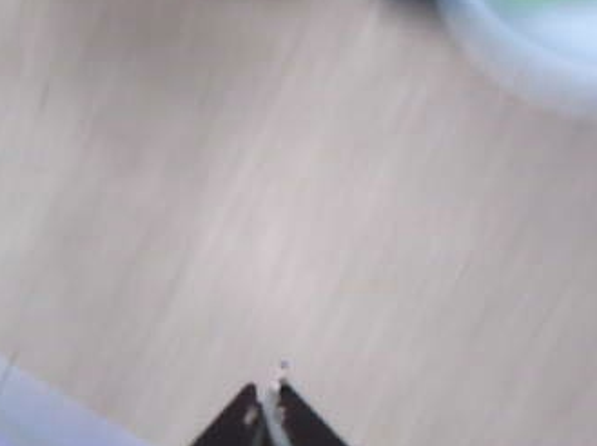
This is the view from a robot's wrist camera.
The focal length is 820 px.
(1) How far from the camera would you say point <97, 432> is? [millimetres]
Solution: 418 mm
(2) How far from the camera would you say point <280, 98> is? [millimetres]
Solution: 435 mm
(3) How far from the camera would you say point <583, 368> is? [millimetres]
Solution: 355 mm
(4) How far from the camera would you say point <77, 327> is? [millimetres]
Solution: 437 mm
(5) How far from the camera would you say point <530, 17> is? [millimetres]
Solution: 392 mm
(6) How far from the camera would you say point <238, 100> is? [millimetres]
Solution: 443 mm
